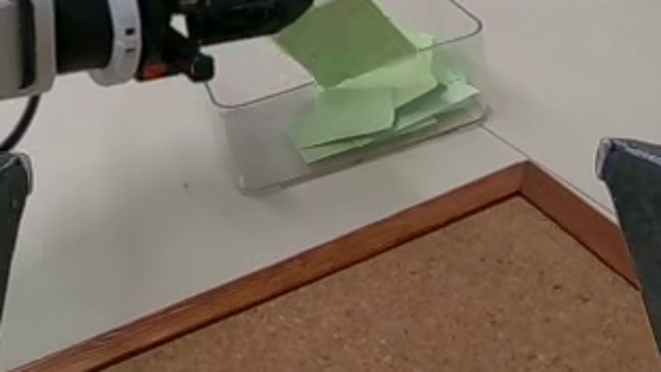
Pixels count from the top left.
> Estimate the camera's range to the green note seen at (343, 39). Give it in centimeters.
45.7
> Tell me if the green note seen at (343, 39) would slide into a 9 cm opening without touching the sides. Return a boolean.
true
